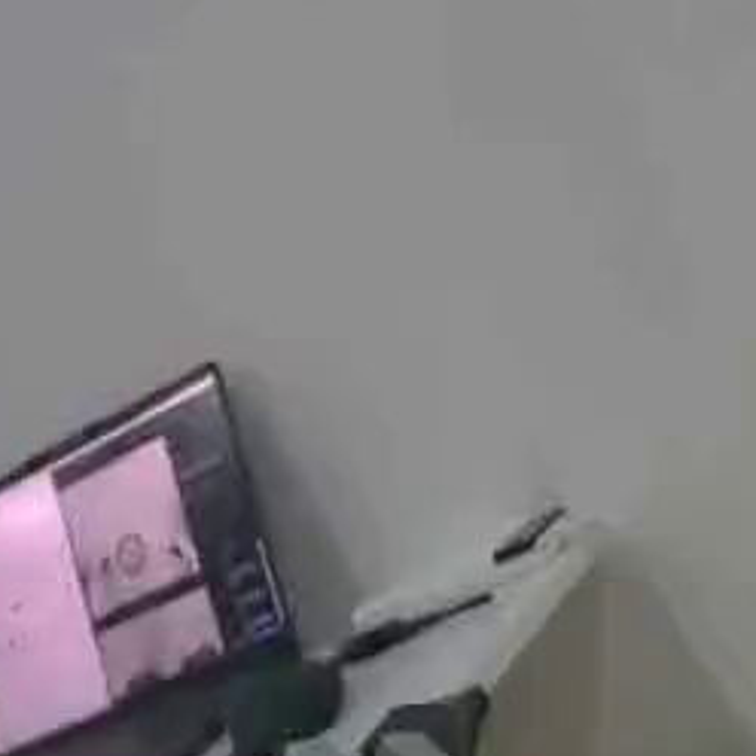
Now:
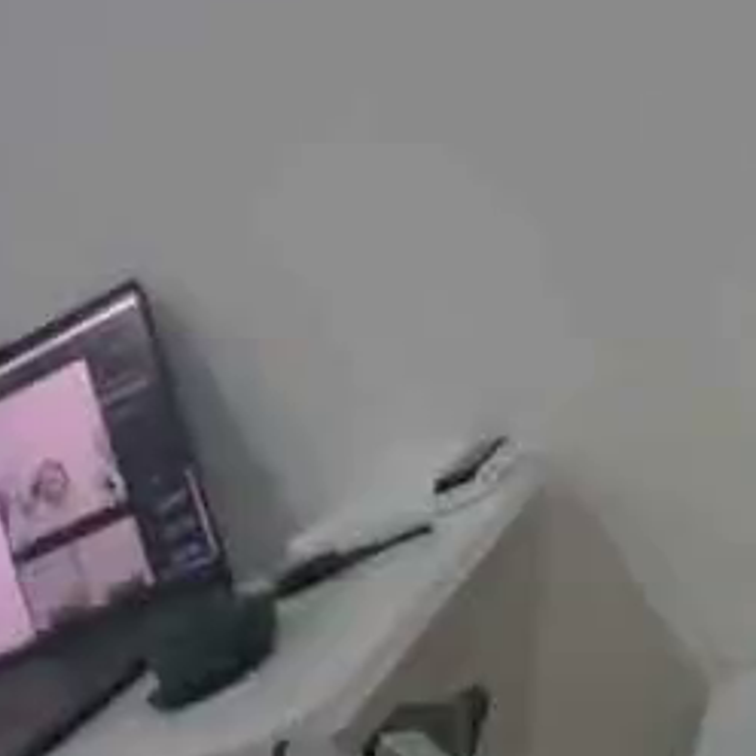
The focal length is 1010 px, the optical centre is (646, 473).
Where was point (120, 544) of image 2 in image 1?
[193, 614]
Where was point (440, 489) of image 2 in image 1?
[500, 559]
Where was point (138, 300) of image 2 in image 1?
[216, 381]
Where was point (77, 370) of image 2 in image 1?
[157, 447]
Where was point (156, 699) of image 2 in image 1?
out of view
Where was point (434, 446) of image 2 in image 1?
[493, 518]
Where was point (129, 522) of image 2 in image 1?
[202, 593]
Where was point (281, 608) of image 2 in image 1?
[347, 674]
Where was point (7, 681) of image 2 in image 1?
[84, 747]
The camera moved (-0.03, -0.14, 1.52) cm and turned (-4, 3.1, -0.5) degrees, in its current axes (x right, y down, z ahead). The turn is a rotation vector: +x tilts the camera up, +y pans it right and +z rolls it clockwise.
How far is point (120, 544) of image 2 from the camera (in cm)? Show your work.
In image 1: (193, 614)
Lens distortion: small
Without the rotation = (193, 614) rotated by (4, -3.1, 0.5) degrees = (128, 541)
Parallax in x = 128 - 120 = 8 px, too small to triangulate
Depth ≈ 74.4 cm
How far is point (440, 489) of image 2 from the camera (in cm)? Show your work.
In image 1: (500, 559)
Lens distortion: small
Without the rotation = (500, 559) rotated by (4, -3.1, 0.5) degrees = (444, 487)
Parallax in x = 444 - 440 = 4 px, too small to triangulate
Depth ≈ 66.4 cm
